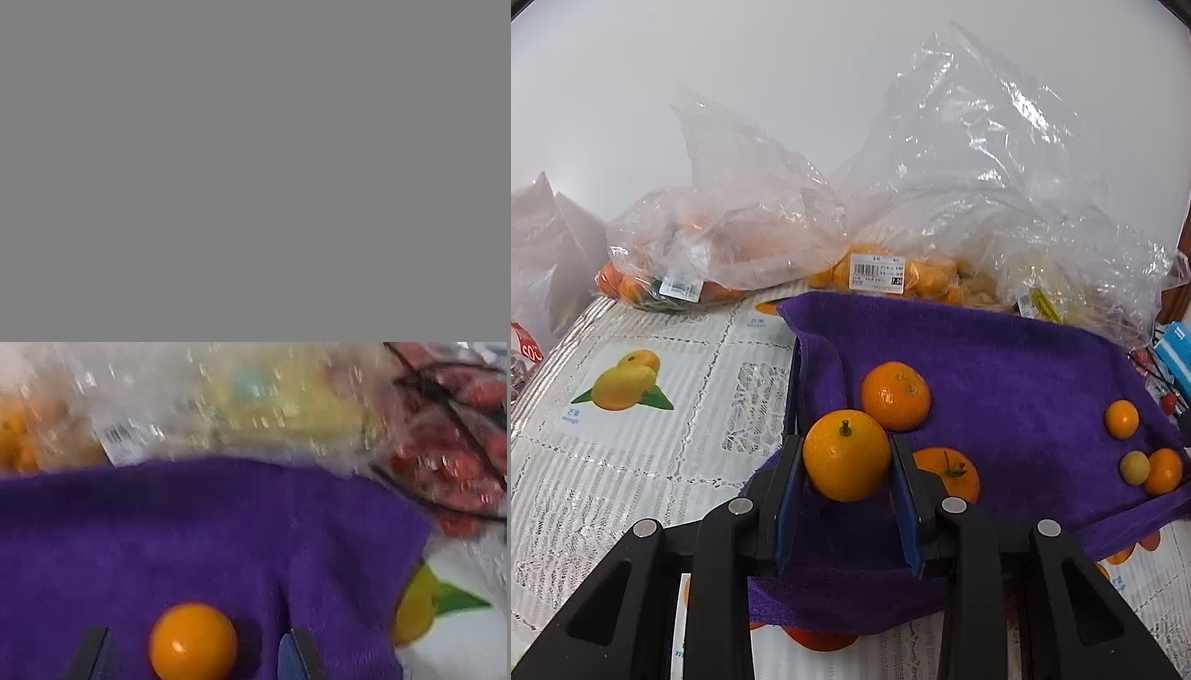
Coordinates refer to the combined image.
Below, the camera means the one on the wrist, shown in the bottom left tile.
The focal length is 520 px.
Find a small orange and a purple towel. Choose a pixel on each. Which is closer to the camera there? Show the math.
Small orange: pixel (193, 646), depth ≈ 18.8 cm
Purple towel: pixel (35, 544), depth ≈ 29.1 cm
Compare the depths: 18.8 < 29.1
Closer to the camera: small orange
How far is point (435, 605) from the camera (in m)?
0.21
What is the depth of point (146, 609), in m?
0.24
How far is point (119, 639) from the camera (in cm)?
22.8
